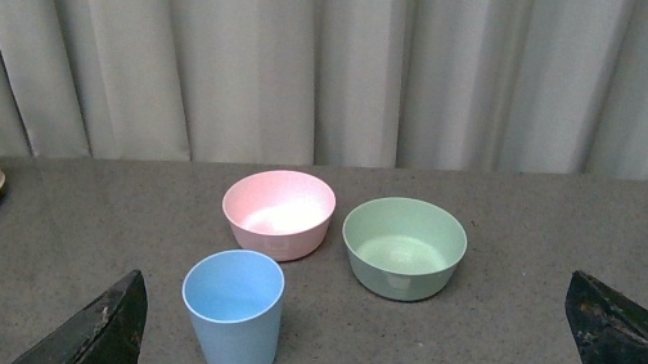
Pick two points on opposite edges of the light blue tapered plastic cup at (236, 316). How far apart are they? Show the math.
Physical span ≈ 6.5 cm
Endpoints: (190, 316), (280, 316)
Span in pixels = 280 - 190 = 90 px
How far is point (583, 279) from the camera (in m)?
0.096
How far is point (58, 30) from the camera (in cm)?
62.9
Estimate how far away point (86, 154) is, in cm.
72.9
